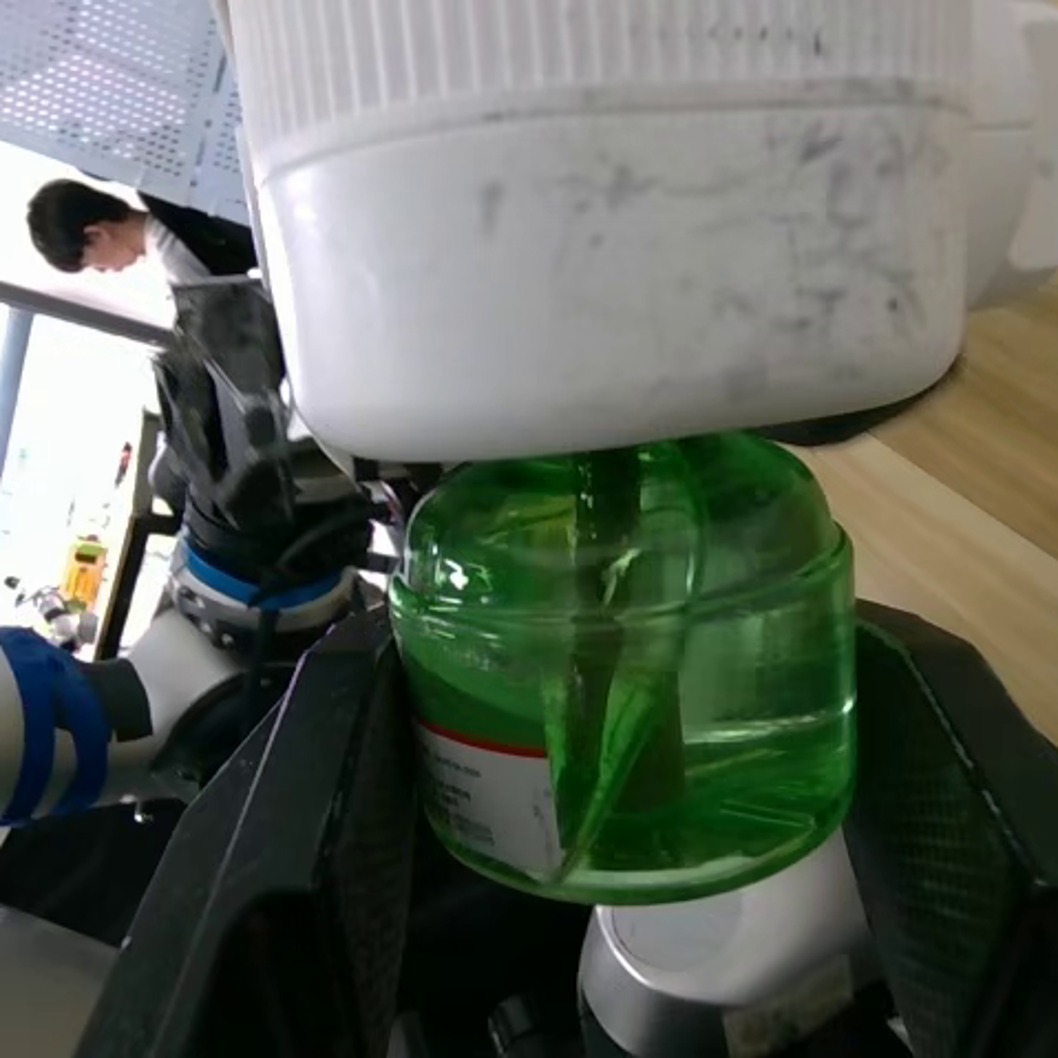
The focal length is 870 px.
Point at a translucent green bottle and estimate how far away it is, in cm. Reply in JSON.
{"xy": [623, 623], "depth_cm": 6.8}
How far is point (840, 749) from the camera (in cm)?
7.4
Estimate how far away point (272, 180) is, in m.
0.063
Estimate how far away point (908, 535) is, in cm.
31.3
